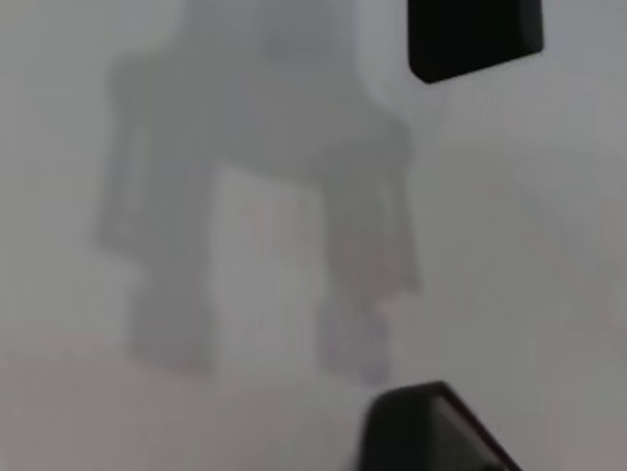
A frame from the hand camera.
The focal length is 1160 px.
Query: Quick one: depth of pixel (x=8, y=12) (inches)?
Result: 11.7 in or so.
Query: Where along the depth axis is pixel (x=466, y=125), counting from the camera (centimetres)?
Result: Looks like 35.7 cm.
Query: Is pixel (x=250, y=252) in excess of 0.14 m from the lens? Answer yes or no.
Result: yes
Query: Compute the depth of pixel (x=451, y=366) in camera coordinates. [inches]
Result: Estimated at 12.3 in.
